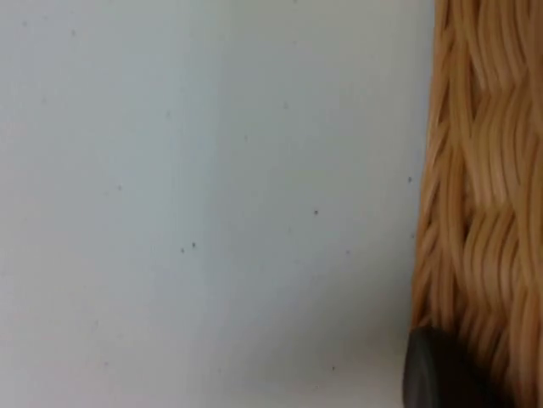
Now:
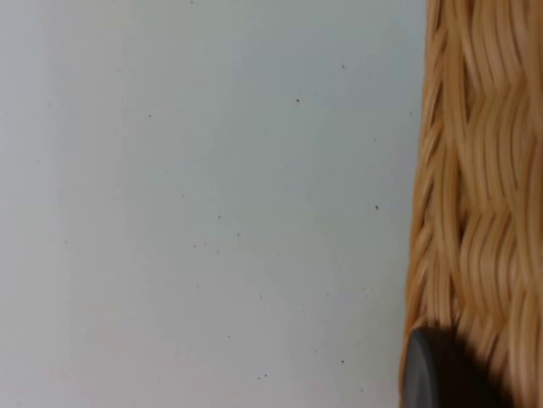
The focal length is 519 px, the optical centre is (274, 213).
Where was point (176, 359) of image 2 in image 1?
[37, 230]
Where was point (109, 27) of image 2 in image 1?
out of view
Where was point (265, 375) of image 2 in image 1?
[200, 240]
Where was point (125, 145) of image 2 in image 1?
out of view
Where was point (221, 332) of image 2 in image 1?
[111, 179]
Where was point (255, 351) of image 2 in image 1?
[178, 205]
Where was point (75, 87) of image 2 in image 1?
out of view
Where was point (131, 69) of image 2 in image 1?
out of view
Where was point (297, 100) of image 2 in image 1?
out of view
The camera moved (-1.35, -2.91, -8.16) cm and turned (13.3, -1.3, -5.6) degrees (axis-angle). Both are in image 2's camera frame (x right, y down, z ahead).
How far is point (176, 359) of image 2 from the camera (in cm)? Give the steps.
Match in image 1: (37, 230)
Lens distortion: small
Without the rotation = (37, 230) rotated by (-13.3, 1.3, 5.6) degrees = (38, 329)
Disparity in x = 38 − 176 = -138 px
Pixels from centre = 38 − 274 = -236 px
Depth = (focal length × move right − pixels from centre × move ahead) ÷ disparity = (519 × (-1.35) − (-236) × (-8.16)) ÷ (-138) = (-700.65 − 1925.76) ÷ (-138) = -2626.41 ÷ (-138) = 19.0 cm
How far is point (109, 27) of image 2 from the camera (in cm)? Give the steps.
Match in image 1: out of view, so can't triangulate
Depth by eye ≈ 19.9 cm
